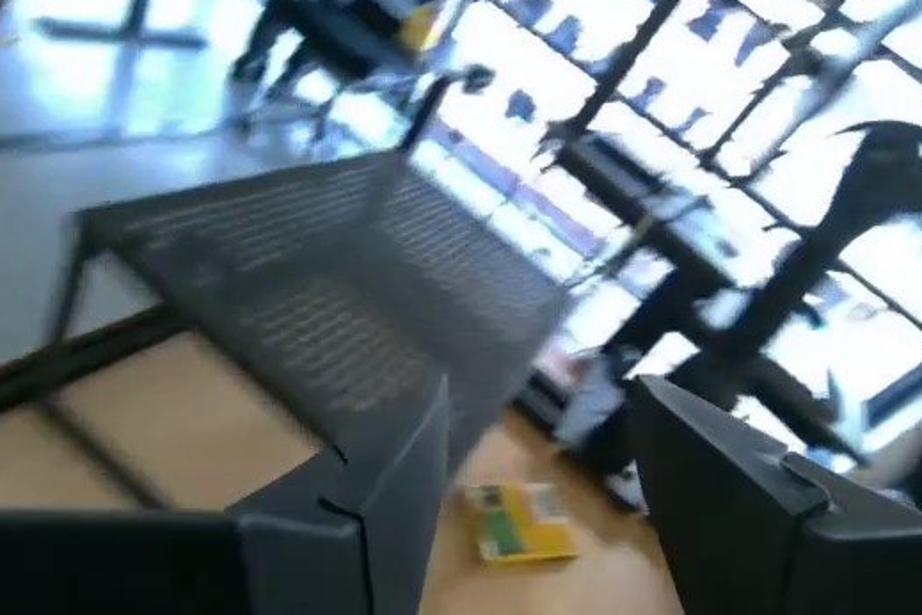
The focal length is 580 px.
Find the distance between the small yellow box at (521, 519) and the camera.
around 494 millimeters

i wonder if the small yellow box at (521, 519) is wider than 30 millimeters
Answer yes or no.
yes

